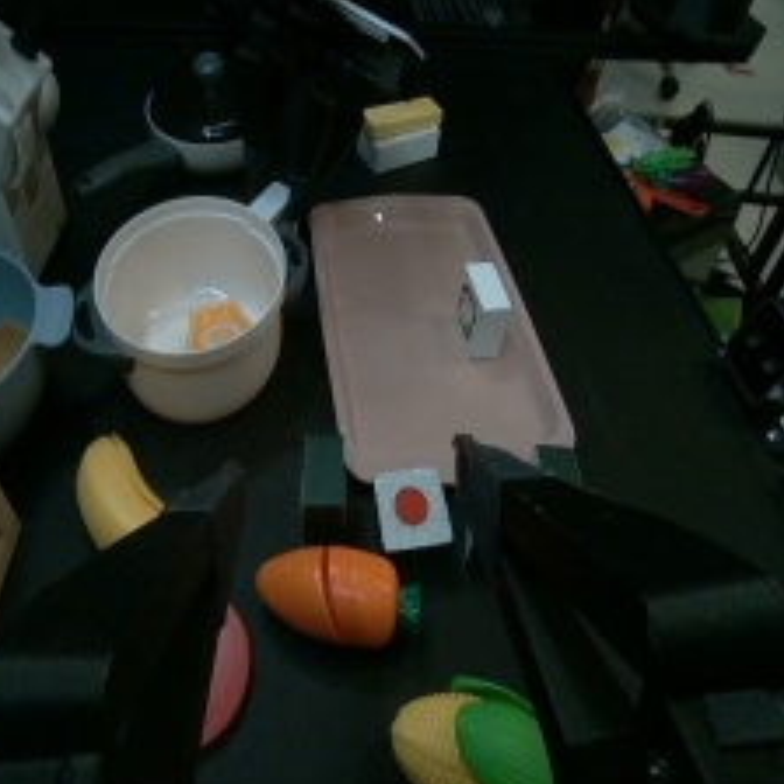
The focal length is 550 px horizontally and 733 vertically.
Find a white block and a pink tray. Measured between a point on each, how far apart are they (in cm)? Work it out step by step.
White block: at (484, 306), depth ≈ 41.1 cm
Pink tray: at (386, 267), depth ≈ 49.1 cm
Difference across the image ≈ 7.5 cm
Depth difference = 49.1 − 41.1 = 8.0 cm
Total distance = √(difference across the image² + depth difference²) = √(7.5² + 8.0²) = 11.0 cm
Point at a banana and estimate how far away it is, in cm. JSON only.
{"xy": [113, 495], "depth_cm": 32.1}
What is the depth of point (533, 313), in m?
0.47
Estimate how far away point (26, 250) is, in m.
0.44
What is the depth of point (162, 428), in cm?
39.2
